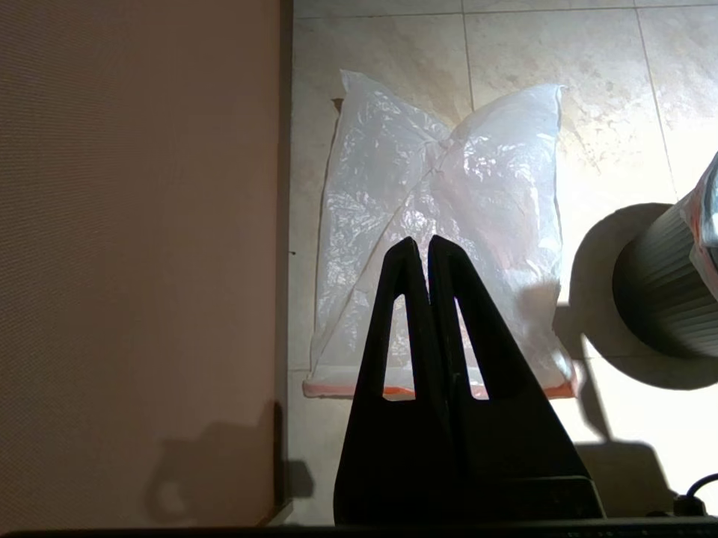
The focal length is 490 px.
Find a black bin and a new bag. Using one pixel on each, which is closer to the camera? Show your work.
Black bin: at (665, 305), depth ≈ 60.0 cm
New bag: at (440, 195), depth ≈ 67.0 cm
Compare the depths: 60.0 < 67.0
Answer: black bin
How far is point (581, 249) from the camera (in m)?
0.777
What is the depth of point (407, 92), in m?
0.871
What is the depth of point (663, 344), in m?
0.680
